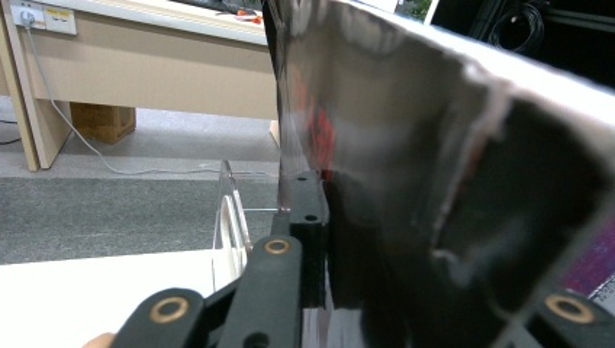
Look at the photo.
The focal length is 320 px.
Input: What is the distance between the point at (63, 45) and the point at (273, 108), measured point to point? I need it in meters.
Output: 0.832 meters.
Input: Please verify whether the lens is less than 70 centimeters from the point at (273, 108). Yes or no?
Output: No.
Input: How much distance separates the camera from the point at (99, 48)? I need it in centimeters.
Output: 115.6 centimeters.
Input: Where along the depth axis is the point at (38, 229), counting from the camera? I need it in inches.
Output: 43.4 inches.
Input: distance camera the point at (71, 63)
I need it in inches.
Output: 45.6 inches.
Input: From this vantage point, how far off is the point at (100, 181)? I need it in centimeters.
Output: 138.4 centimeters.
